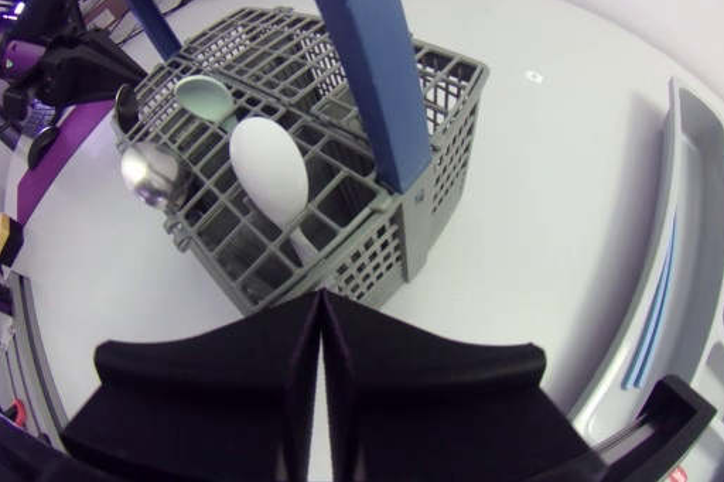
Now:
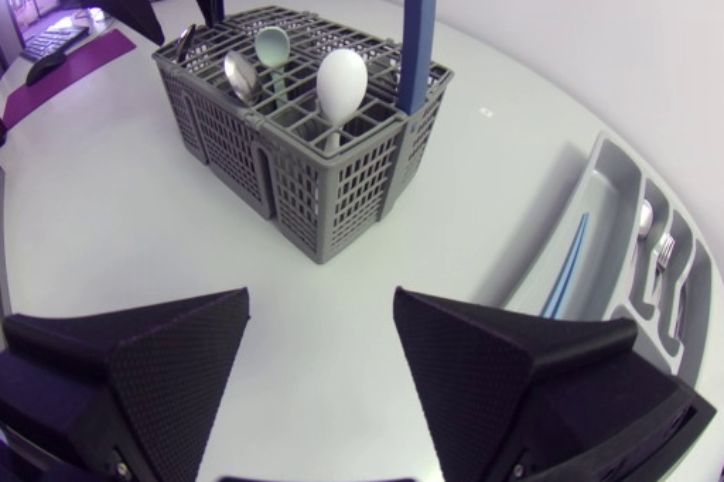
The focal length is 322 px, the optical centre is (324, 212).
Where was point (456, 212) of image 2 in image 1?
[524, 252]
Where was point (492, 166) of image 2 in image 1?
[561, 161]
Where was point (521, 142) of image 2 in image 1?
[587, 111]
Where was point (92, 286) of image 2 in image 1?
hidden
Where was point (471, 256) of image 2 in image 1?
[547, 314]
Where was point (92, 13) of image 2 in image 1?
hidden
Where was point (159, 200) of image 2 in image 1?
[168, 300]
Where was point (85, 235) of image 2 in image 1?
hidden
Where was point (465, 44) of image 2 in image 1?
out of view
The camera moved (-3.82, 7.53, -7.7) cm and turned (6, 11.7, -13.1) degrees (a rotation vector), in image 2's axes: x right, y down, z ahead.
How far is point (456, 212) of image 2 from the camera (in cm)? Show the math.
Match in image 1: (524, 252)
Lens distortion: too large to triangulate
Depth by eye: about 28.8 cm
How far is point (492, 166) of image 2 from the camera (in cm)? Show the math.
Match in image 1: (561, 161)
Lens distortion: too large to triangulate
Depth by eye: about 32.9 cm
